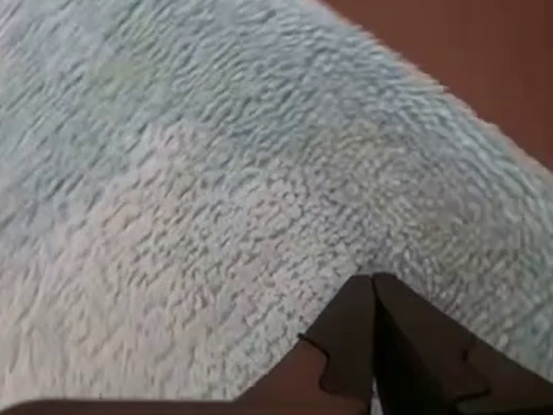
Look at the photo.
Tell me the distance from the viewpoint to the point at (46, 163). I need it in inches.
Answer: 5.0 inches.
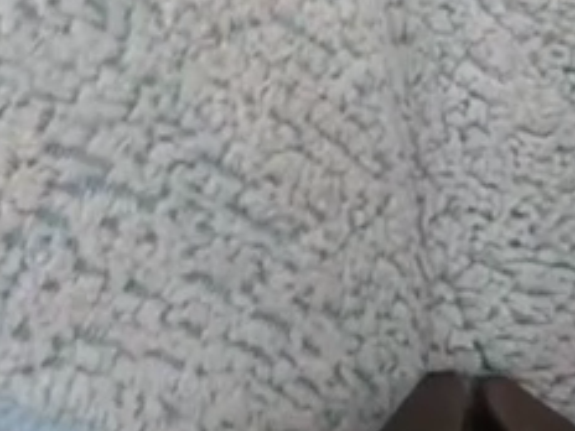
Tell me the distance from the viewpoint to the point at (273, 343). I need it in inches.
Answer: 4.1 inches.
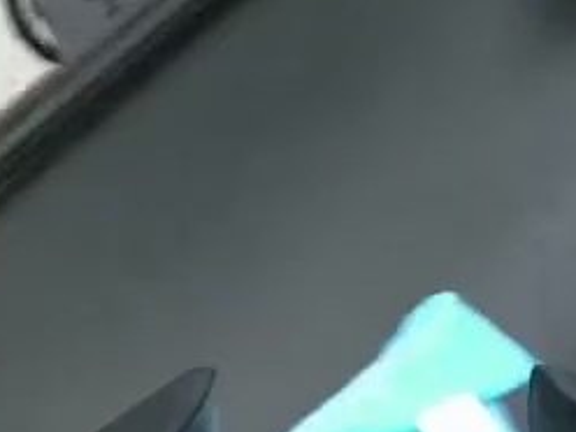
Tell me the distance from the viewpoint to the point at (26, 307). I need it in inches.
Answer: 13.7 inches.
